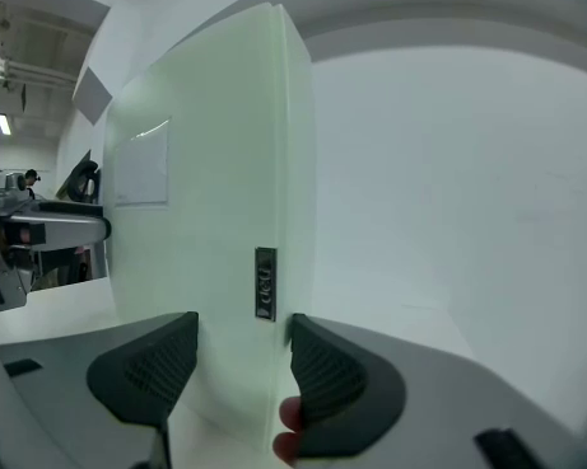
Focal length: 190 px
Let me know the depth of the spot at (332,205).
424 millimetres
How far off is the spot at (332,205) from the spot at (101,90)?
1121 millimetres
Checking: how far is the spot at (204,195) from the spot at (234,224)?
24 millimetres
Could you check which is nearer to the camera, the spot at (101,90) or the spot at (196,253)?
the spot at (196,253)
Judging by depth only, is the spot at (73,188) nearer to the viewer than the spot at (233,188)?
no
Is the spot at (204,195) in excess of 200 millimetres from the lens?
no
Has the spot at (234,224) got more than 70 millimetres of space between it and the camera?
yes
